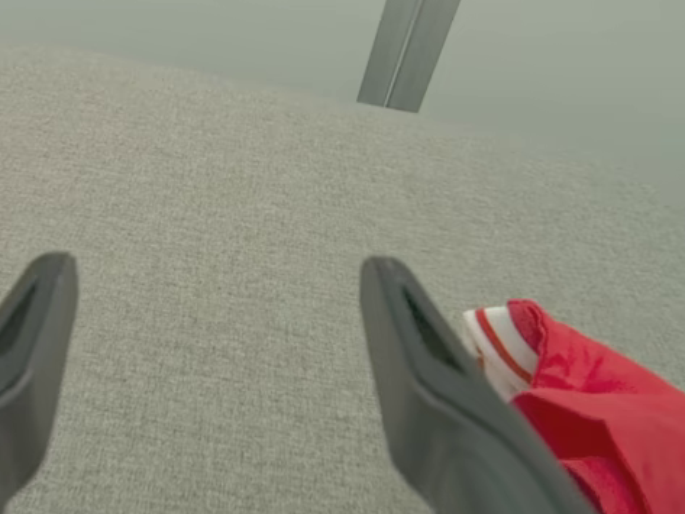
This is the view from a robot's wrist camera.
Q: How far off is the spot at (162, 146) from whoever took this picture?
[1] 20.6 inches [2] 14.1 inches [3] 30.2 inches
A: 2
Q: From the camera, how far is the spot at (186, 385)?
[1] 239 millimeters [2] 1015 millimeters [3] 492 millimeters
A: 1
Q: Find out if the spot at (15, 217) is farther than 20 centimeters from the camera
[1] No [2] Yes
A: 2
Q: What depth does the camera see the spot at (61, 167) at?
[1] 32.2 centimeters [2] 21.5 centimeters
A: 1
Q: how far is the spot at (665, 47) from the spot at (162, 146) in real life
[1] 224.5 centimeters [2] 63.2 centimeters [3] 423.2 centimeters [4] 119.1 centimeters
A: 2
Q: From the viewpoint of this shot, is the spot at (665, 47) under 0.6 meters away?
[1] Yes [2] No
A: 2
